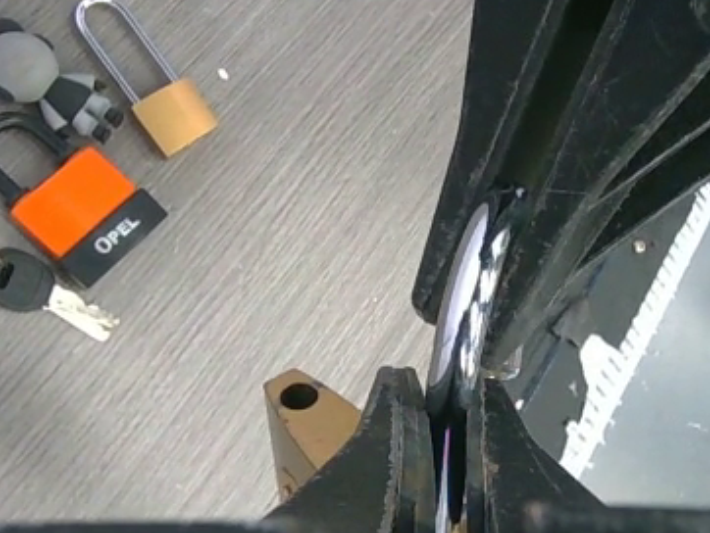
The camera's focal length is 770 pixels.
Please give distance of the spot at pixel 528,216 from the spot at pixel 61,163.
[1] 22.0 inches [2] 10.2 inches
[2] 10.2 inches
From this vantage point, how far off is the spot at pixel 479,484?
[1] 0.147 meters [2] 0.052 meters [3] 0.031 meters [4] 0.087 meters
[4] 0.087 meters
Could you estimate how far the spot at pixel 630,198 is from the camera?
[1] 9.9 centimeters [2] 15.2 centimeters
[2] 15.2 centimeters
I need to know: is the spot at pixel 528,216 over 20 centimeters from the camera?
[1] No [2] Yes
[1] No
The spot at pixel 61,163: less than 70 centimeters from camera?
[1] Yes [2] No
[1] Yes
